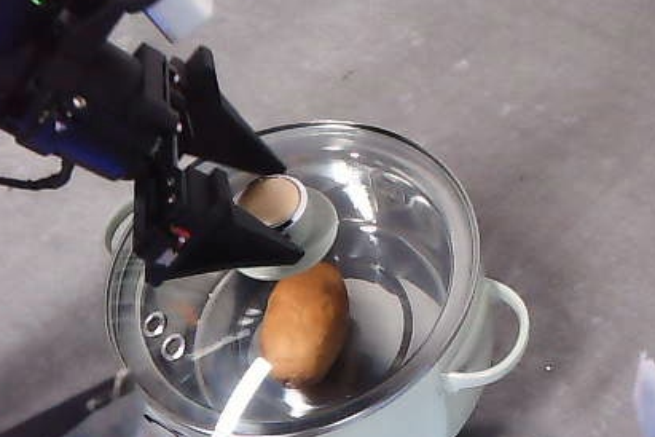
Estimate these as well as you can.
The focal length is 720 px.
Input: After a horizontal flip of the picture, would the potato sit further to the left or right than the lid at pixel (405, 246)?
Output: right
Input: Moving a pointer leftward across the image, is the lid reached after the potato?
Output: no
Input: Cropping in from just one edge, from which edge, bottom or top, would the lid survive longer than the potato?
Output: bottom
